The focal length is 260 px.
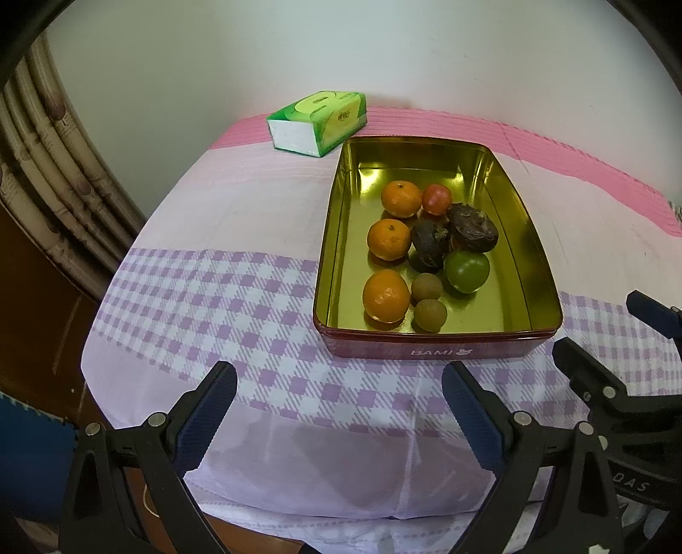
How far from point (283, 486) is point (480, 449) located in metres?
0.142

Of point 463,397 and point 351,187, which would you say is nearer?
point 463,397

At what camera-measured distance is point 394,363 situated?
7.21 inches

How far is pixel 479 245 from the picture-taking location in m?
0.177

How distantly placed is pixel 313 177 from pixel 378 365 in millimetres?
241

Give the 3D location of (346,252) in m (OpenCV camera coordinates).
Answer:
(0.007, -0.033, 0.238)

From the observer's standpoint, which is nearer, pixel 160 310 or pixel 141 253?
pixel 160 310

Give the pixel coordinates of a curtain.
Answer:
(51, 171)

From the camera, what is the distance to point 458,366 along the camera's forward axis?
9.7 cm

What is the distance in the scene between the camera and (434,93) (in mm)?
369

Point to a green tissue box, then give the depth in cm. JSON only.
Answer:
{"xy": [318, 122], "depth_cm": 28.9}

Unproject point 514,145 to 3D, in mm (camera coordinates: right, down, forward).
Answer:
(300, -245, 324)

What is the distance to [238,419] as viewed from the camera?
0.561 ft

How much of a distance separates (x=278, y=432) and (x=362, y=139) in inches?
11.80

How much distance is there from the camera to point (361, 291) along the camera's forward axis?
8.49 inches

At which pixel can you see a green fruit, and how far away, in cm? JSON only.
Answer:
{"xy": [467, 271], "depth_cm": 18.4}

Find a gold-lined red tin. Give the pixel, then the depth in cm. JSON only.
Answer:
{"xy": [439, 352], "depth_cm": 16.1}

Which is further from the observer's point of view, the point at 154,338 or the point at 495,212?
the point at 495,212

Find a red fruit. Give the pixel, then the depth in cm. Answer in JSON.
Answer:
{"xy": [436, 198], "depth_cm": 23.3}

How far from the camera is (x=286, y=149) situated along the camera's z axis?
0.355 m

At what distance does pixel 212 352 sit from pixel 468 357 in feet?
0.669

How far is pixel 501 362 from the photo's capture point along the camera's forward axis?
0.170m
